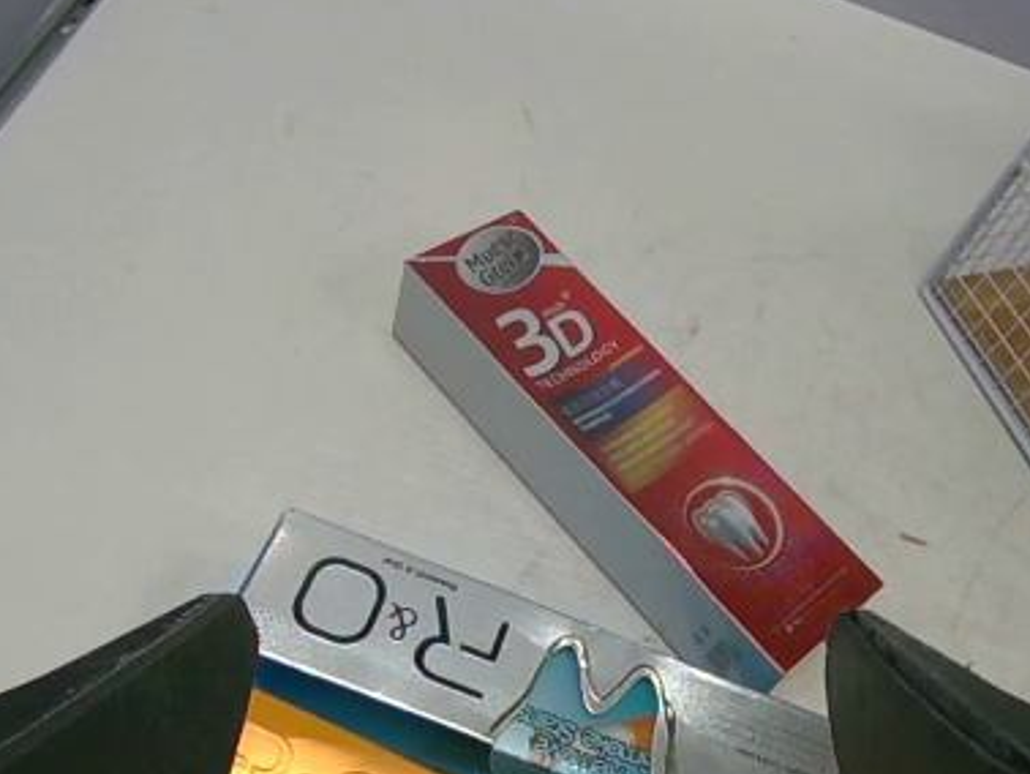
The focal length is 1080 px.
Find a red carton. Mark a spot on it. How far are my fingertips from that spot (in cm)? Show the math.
Where the fingertips would meet: at (535, 628), depth ≈ 14.9 cm
Red carton: at (737, 573), depth ≈ 34.5 cm
Forward = object depth - fingertip depth = 34.5 - 14.9 = 19.6 cm
Right of the fingertips ≈ 5.8 cm
Down from the fingertips ≈ 0.5 cm
Distance = √(forward² + right² + down²) = √(19.6² + 5.8² + 0.5²) = 20.4 cm
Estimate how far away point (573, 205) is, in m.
0.469
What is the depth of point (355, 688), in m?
0.295
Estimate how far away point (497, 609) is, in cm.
31.7
